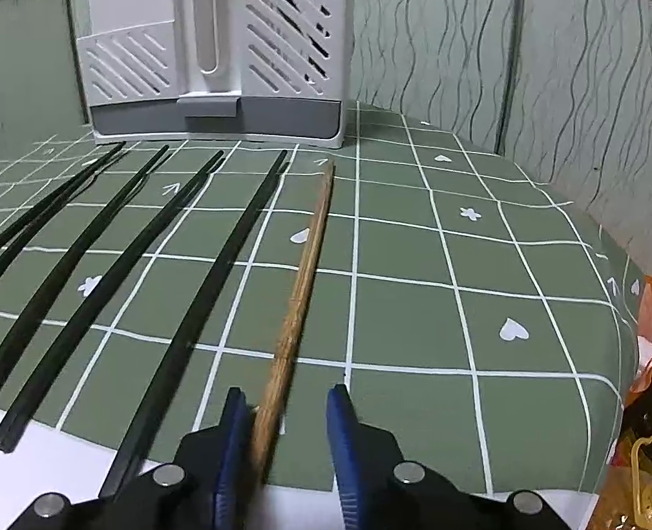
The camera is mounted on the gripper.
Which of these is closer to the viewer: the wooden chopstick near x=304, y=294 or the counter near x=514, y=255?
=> wooden chopstick
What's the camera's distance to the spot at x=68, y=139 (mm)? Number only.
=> 359
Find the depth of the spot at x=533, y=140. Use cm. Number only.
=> 54.3
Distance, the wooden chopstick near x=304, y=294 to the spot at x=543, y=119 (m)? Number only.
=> 0.550
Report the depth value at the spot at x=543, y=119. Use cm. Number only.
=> 51.8
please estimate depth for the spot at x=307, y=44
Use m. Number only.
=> 0.266
